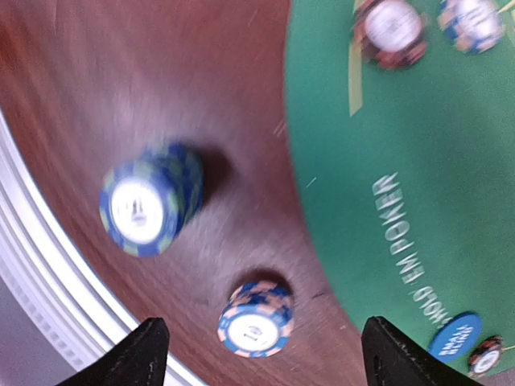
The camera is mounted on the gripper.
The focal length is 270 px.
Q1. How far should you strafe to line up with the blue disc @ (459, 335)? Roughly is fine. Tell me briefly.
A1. Estimate: 151mm to the right.

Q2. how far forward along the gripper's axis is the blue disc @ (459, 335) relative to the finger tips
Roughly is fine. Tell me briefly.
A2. 32mm or so.

